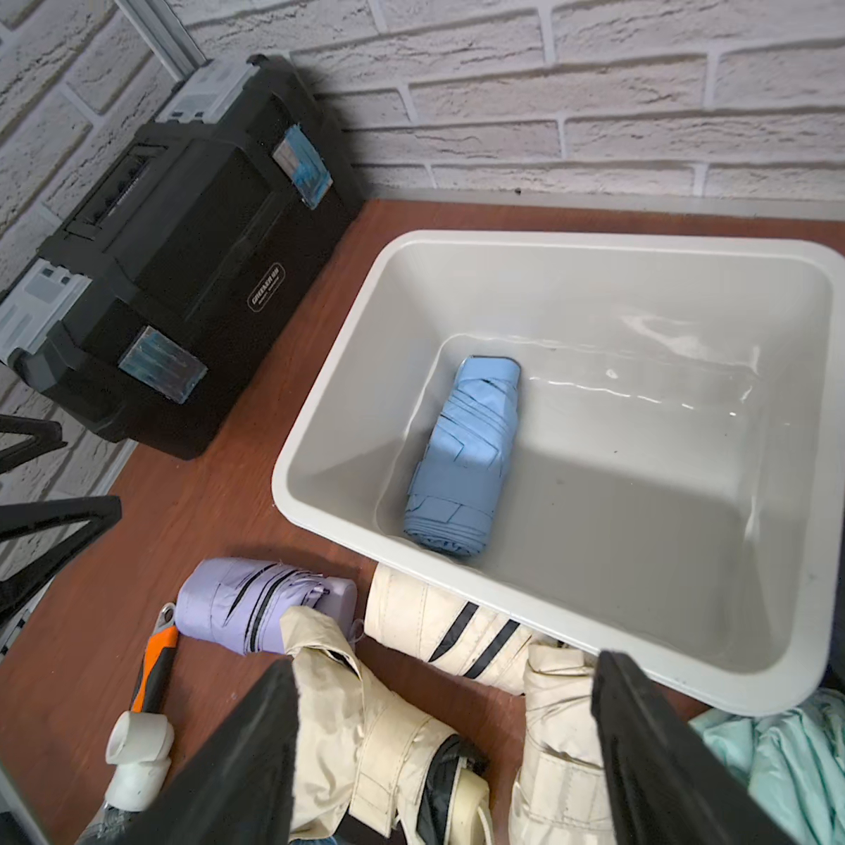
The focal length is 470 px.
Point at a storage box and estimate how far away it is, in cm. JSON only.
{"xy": [661, 550], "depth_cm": 33.6}
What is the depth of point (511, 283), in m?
0.351
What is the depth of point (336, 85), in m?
0.571
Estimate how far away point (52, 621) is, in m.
0.517
